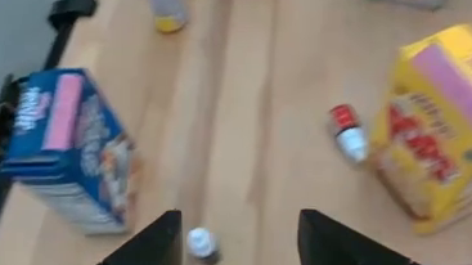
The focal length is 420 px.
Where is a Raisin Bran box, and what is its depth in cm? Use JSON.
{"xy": [70, 158], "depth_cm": 24.1}
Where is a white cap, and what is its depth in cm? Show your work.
Pixel: (353, 142)
Edges: (347, 130), (362, 160)
Size in the image = sqrt((362 - 347)^2 + (160 - 130)^2) = 34 px
True size ≈ 2.6 cm
Distance from the camera = focal length * true size / size in the image = 420 * 2.6 / 34 = 32.1 cm
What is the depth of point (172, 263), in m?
0.086
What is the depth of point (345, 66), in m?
0.377
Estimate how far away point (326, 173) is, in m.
0.330
